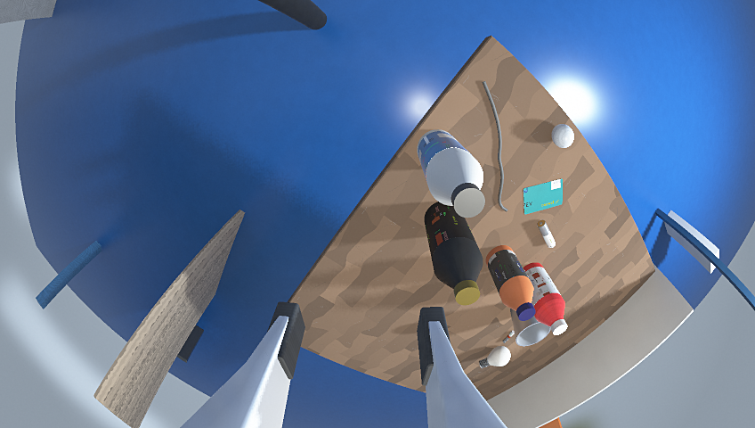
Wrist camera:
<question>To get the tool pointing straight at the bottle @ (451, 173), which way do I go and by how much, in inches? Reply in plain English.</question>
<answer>Shift it 3.1 in right and 0.5 in up.</answer>
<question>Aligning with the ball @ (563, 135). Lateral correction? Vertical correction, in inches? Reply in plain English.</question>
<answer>Jog 11.6 in right and 1.7 in up.</answer>
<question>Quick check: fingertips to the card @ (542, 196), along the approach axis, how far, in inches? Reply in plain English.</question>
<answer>12.4 in along the approach axis.</answer>
